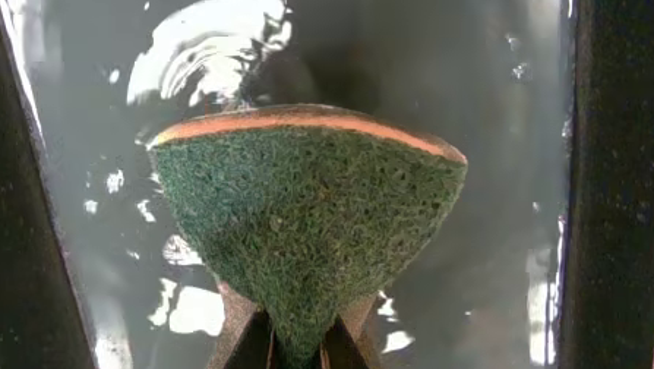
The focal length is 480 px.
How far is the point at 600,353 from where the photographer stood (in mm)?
158

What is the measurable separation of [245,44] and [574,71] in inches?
3.87

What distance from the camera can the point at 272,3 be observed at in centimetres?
13.5

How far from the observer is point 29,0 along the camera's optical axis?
0.430ft

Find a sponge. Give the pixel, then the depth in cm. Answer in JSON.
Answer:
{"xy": [306, 211], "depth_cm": 8.1}

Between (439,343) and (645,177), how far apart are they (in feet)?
0.293

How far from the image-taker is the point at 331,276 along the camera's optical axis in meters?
0.083

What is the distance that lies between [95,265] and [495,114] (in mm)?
142

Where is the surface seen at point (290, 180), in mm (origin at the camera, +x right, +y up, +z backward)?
(-6, 1, -80)

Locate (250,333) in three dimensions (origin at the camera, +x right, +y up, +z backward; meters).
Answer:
(-0.013, -0.025, -0.081)

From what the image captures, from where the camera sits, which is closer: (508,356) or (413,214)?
(413,214)

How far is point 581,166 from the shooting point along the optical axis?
149 mm

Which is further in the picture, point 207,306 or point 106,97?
point 207,306

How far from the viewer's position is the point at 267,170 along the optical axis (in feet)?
0.263

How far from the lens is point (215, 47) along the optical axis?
0.456ft

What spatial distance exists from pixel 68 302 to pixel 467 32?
0.158 m

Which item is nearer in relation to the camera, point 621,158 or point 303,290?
point 303,290

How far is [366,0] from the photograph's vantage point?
136 mm
